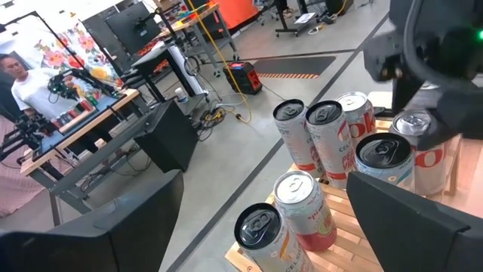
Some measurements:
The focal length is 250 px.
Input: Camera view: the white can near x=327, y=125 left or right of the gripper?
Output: Easy: right.
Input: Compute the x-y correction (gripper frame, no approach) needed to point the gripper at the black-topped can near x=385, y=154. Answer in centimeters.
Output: Go 14.0 cm right and 4.9 cm down.
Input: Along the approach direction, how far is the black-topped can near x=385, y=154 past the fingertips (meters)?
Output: 0.141 m more.
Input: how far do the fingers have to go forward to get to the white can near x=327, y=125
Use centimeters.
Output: 22.9 cm or so.
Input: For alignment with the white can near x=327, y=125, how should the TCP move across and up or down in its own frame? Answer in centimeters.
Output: Move 10.6 cm right and 4.3 cm down.
